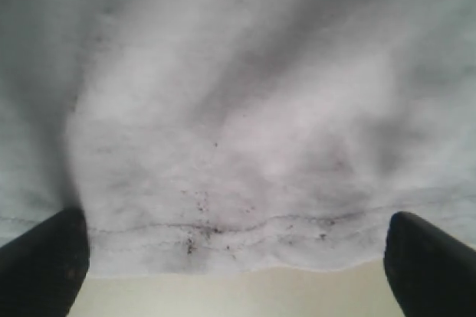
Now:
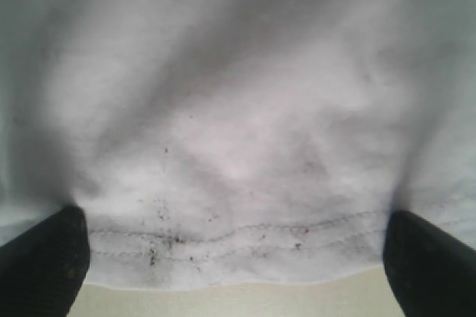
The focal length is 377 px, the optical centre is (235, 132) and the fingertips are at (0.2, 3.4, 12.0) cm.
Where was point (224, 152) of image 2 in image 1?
[266, 150]
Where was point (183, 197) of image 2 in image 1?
[224, 189]
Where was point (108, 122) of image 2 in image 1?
[162, 116]
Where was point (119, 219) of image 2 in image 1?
[160, 212]
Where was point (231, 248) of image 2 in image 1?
[262, 236]
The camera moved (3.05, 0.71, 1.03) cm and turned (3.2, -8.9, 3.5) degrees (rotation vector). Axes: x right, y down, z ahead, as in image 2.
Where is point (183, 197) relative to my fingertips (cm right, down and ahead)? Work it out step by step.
Match in image 1: (224, 189)
Lens distortion: small
Corrected for the turn = (224, 189) rotated by (-3.2, 8.9, -3.5) degrees = (287, 210)
Disparity in x = 287 - 183 = 104 px
Pixels from centre = 287 - 235 = 52 px
Depth = (focal length × move right - pixels from centre × move ahead) / disparity = (377 × 3.05 - 52 × 1.03) / 104 = (1149.85 - 53.56) / 104 = 1096.29 / 104 = 10.5 cm
Right of the camera = (x - centre x) × depth / focal length = (183 - 235) × 10.5 / 377 = -1.4 cm
Down from the camera = (y - centre y) × depth / focal length = (197 - 132) × 10.5 / 377 = 1.8 cm
From the fingertips = (right, down, depth) - fingertips = (-1.4, 1.8, 10.5) - (0.2, 3.4, 12.0) = (-1.6, -1.6, -1.5) cm
Between the fingers? no
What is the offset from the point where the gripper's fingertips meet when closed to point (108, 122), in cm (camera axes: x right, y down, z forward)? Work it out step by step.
Match in image 1: (162, 116)
Lens distortion: small
Corrected for the turn = (162, 116) rotated by (-3.2, 8.9, -3.5) degrees = (221, 140)
Disparity in x = 221 - 108 = 113 px
Pixels from centre = 221 - 235 = -14 px
Depth = (focal length × move right - pixels from centre × move ahead) / disparity = (377 × 3.05 - (-14) × 1.03) / 113 = (1149.85 - (-14.42)) / 113 = 1164.27 / 113 = 10.3 cm
Right of the camera = (x - centre x) × depth / focal length = (108 - 235) × 10.3 / 377 = -3.5 cm
Down from the camera = (y - centre y) × depth / focal length = (122 - 132) × 10.3 / 377 = -0.3 cm
From the fingertips = (right, down, depth) - fingertips = (-3.5, -0.3, 10.3) - (0.2, 3.4, 12.0) = (-3.7, -3.7, -1.7) cm
Between the fingers? no
